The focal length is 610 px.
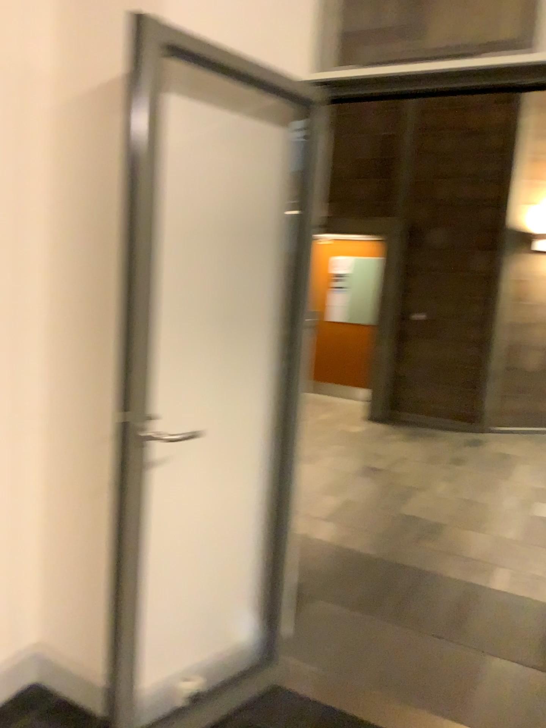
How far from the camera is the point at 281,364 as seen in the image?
2.20 meters

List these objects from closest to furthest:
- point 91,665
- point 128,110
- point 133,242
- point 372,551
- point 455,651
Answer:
point 133,242
point 128,110
point 91,665
point 455,651
point 372,551

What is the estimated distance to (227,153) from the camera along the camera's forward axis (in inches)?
76.1

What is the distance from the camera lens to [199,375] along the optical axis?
1.99m

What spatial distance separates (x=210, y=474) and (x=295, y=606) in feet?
3.47

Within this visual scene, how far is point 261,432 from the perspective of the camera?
7.34 feet

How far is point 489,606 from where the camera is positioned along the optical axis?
2.91 metres

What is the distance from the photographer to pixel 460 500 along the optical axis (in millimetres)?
4336

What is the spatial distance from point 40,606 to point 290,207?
1671mm

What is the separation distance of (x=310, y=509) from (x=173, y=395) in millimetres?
2293

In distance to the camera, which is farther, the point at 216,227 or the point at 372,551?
the point at 372,551

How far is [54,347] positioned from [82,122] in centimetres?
73

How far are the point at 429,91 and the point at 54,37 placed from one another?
47.4 inches

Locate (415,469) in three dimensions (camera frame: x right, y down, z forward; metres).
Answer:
(1.15, 0.88, 4.98)

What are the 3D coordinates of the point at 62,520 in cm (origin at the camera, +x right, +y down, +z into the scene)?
(-73, 55, 210)

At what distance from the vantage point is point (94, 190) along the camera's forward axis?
1.92 metres

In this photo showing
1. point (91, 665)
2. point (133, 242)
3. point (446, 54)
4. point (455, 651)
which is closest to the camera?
point (133, 242)

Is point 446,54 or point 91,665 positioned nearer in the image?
point 446,54

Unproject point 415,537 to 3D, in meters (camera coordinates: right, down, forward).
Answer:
(0.85, 1.05, 3.65)

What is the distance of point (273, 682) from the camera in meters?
2.20

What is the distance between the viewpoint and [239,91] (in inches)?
75.8

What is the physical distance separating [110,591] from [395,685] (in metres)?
1.18

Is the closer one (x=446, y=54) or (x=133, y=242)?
(x=133, y=242)
